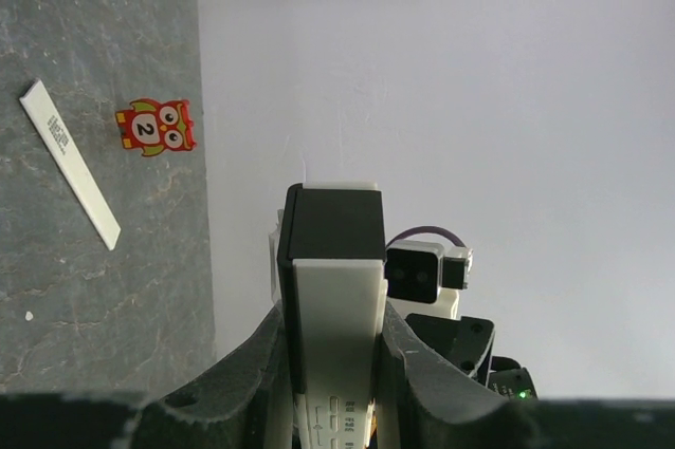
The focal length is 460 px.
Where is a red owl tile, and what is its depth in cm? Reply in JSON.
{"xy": [156, 124], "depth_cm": 44.8}
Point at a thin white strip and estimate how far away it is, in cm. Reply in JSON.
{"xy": [37, 103], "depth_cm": 31.3}
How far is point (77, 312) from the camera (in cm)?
35.5
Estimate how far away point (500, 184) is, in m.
0.838
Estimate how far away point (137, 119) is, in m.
0.446
